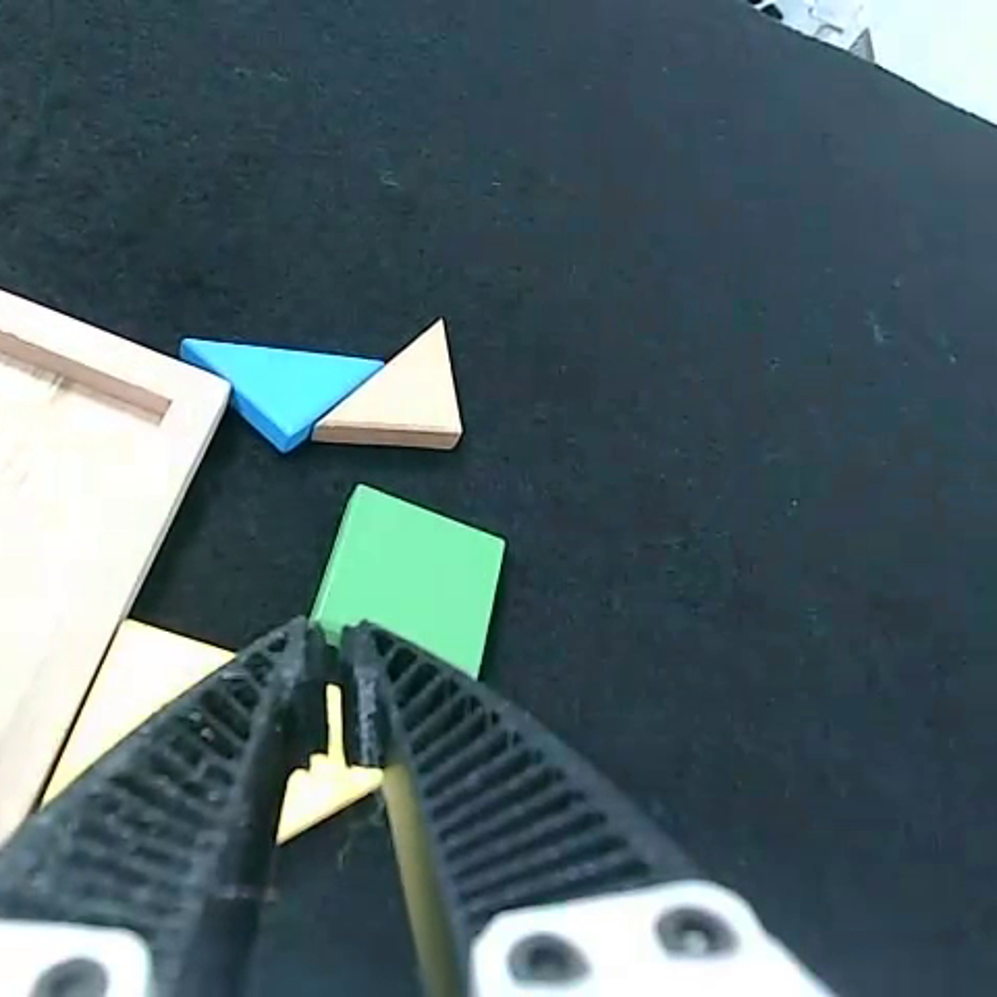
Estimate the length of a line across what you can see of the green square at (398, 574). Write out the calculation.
True size ≈ 3.5 cm
Edges: (331, 552), (493, 606)
Size in pixels = √((493 - 331)² + (606 - 552)²) = 171 px
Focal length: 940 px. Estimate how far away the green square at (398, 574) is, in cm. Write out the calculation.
Distance = focal length · true size / size in pixels = 940 · 3.5 / 171 = 19.2 cm
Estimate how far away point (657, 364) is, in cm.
24.7
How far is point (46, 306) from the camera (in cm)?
20.6
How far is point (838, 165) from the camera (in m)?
0.311
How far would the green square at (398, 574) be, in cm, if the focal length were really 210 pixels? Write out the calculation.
Distance = focal length · true size / size in pixels = 210 · 3.5 / 171 = 4.3 cm
